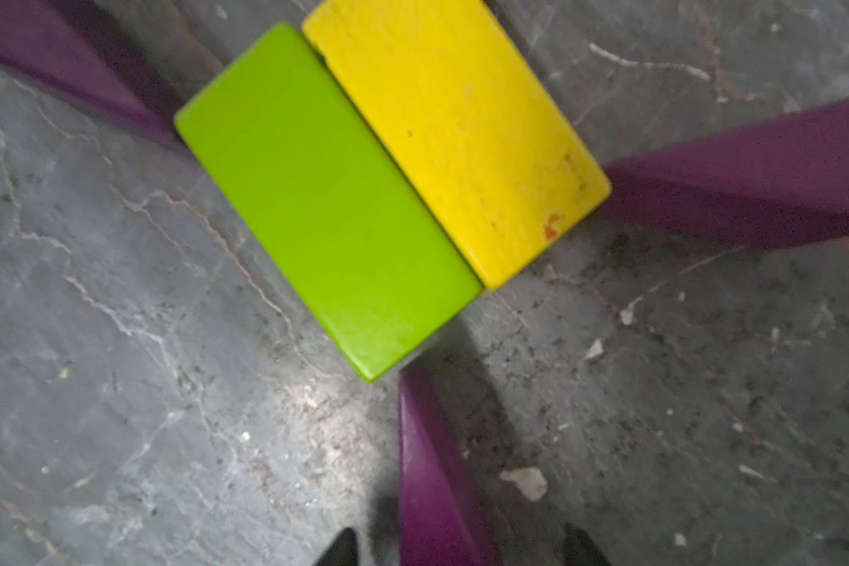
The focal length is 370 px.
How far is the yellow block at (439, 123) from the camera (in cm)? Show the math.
True span: about 2.9 cm
Edge pixels: (394, 156), (525, 62)
Span in pixels = sqrt((525 - 394)^2 + (156 - 62)^2) = 161 px
Depth = focal length * true span / span in pixels = 370 * 2.9 / 161 = 6.7 cm
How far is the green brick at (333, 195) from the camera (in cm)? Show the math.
True span: about 2.8 cm
Edge pixels: (264, 247), (389, 155)
Span in pixels = sqrt((389 - 264)^2 + (247 - 155)^2) = 155 px
Depth = focal length * true span / span in pixels = 370 * 2.8 / 155 = 6.7 cm
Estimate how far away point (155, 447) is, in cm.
10.2
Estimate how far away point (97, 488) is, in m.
0.102
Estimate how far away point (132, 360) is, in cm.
10.0
